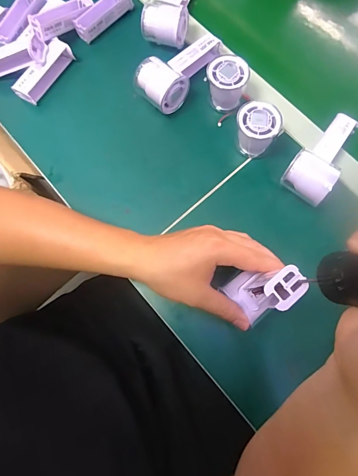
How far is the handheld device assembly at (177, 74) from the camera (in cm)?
48.3
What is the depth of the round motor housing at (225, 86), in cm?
47.3
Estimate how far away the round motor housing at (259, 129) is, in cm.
44.8
